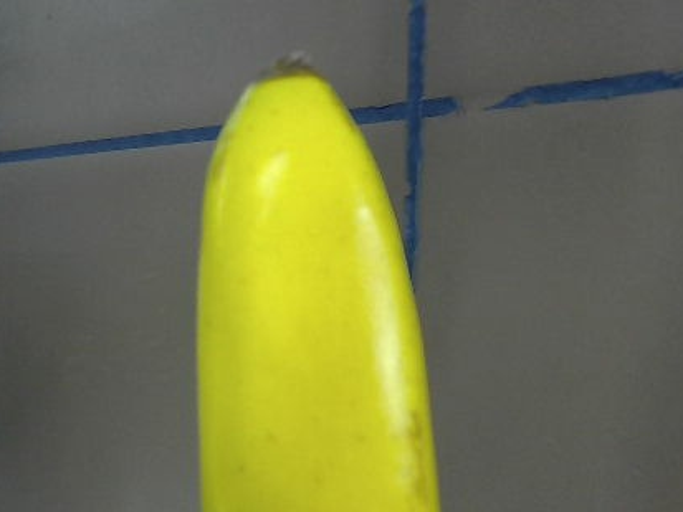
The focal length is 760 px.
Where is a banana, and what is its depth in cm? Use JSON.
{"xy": [320, 504], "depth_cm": 12.6}
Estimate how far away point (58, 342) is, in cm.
59.9
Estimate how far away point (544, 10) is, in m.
0.390
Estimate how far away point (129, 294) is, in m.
0.555
